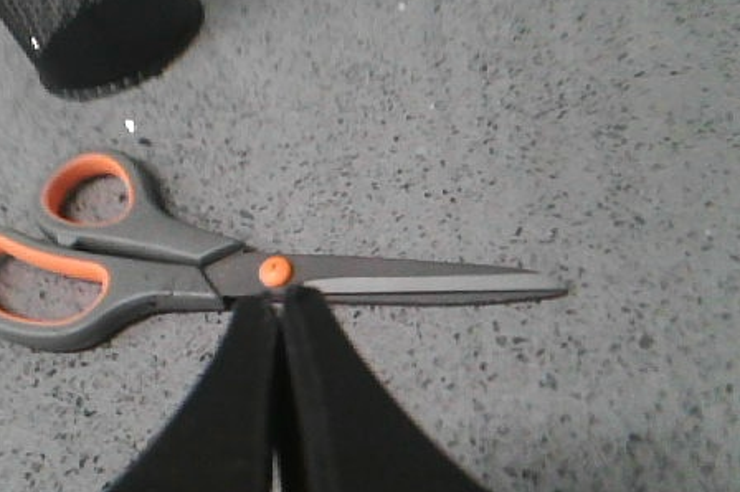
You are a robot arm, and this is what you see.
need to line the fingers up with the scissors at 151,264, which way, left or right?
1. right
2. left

2.

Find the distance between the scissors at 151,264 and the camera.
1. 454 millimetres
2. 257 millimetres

2.

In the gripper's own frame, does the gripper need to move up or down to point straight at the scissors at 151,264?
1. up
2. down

2.

